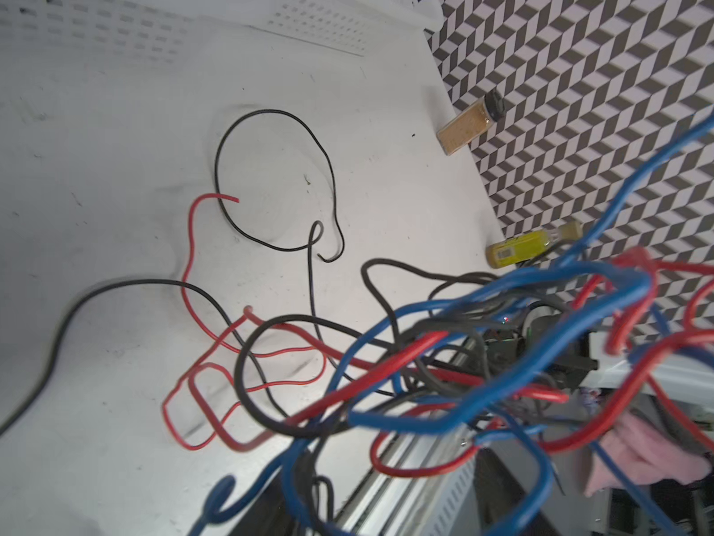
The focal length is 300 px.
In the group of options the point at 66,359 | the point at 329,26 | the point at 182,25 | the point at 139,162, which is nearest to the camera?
the point at 66,359

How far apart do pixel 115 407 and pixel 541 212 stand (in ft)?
2.245

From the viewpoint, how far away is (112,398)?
208mm

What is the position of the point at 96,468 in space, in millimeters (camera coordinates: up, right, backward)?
(-116, -160, -193)

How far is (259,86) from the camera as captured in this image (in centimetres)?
34.5

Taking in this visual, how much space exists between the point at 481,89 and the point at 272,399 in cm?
63.3

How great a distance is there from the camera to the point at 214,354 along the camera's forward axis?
0.247 m

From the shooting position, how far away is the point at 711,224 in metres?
0.428

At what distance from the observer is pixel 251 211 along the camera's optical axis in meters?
0.302

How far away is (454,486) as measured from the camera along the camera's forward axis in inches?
13.08

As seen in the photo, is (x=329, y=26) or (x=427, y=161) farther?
(x=427, y=161)

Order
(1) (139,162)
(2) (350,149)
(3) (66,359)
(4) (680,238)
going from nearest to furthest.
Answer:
(3) (66,359) < (1) (139,162) < (2) (350,149) < (4) (680,238)

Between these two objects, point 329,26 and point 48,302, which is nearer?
point 48,302

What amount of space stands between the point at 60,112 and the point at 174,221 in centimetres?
8.9

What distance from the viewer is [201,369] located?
23.5cm

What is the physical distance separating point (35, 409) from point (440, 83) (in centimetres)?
71.2

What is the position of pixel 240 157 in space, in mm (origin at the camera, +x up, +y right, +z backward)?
(97, -109, -310)

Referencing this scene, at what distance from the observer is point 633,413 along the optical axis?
524mm

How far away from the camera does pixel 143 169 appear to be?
25.8 centimetres

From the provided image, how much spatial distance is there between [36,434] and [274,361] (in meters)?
0.142

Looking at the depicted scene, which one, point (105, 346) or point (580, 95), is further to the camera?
point (580, 95)

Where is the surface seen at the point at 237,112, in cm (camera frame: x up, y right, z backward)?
(14.1, -11.4, -32.1)

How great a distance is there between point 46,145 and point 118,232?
0.063 meters
